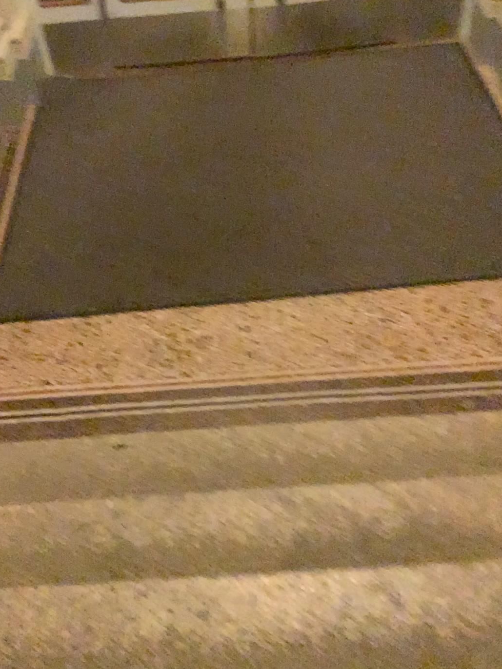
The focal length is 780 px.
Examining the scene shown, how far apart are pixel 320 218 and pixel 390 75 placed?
4.40 feet

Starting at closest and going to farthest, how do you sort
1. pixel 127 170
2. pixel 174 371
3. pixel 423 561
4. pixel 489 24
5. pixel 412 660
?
pixel 412 660, pixel 423 561, pixel 174 371, pixel 127 170, pixel 489 24

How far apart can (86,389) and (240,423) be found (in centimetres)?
63

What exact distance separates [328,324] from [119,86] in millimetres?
2265

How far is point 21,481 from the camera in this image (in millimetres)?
2499

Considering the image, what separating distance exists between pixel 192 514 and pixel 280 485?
290 mm

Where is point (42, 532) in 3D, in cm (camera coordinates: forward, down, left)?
(226, 57, 60)

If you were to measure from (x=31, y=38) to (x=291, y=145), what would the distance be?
5.16ft

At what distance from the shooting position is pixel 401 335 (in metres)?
3.04

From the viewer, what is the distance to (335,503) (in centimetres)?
227

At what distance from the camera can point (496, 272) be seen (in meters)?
3.21

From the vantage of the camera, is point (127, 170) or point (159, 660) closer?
point (159, 660)

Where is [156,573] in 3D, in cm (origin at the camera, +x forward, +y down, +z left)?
(208, 62, 25)

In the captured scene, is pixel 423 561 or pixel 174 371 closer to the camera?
pixel 423 561

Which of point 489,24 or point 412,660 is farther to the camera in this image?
point 489,24

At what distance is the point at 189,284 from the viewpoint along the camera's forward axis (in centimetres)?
330

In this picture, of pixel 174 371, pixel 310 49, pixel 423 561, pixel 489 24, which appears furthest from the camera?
pixel 310 49

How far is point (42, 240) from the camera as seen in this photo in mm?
3576

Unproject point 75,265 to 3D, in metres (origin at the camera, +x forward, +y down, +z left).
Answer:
(3.43, -0.31, 0.78)

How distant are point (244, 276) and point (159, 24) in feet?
6.65

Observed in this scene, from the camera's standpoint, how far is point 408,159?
12.5 feet

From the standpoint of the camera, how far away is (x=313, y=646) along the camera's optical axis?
1.81 m

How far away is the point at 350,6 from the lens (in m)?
4.37
